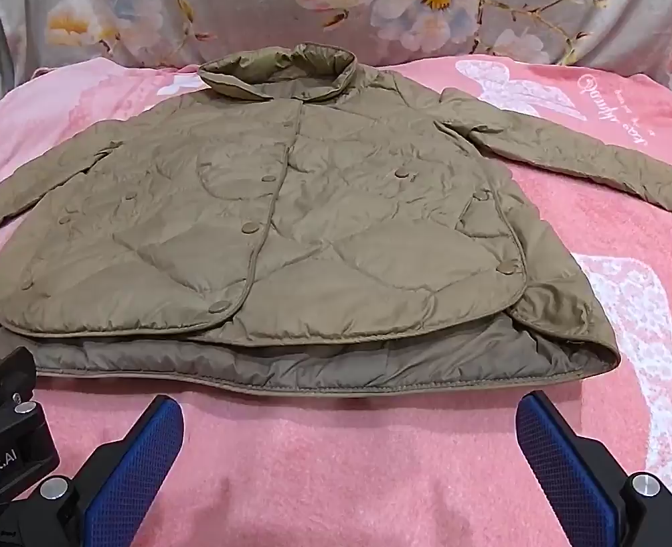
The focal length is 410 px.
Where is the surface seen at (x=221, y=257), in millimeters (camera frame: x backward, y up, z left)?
(-283, 11, 80)

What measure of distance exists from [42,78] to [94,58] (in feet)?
0.44

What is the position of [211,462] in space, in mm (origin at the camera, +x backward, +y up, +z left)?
(-206, -104, 69)

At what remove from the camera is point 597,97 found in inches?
26.77

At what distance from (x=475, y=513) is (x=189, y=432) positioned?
0.540 feet

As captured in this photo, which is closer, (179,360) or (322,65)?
(179,360)

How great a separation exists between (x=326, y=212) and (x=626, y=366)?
10.01 inches

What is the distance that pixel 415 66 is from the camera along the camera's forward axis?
740 millimetres

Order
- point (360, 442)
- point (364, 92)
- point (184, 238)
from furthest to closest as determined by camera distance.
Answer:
point (364, 92), point (184, 238), point (360, 442)

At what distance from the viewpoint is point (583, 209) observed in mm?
371

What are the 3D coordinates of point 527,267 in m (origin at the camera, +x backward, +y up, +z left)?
(-0.270, 0.005, -0.134)

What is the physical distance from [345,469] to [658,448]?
195 millimetres

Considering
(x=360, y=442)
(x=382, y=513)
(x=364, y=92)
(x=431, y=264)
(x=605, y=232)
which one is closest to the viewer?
(x=382, y=513)

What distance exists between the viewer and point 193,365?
0.743ft

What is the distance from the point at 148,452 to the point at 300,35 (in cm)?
79.2

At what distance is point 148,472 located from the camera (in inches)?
3.36

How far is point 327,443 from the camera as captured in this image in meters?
0.21

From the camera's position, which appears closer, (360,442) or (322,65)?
(360,442)

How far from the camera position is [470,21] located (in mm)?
695

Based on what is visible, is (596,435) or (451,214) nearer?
(596,435)

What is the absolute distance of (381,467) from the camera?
202 millimetres

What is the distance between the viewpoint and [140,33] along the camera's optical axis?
2.274 ft

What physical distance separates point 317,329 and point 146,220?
207 millimetres
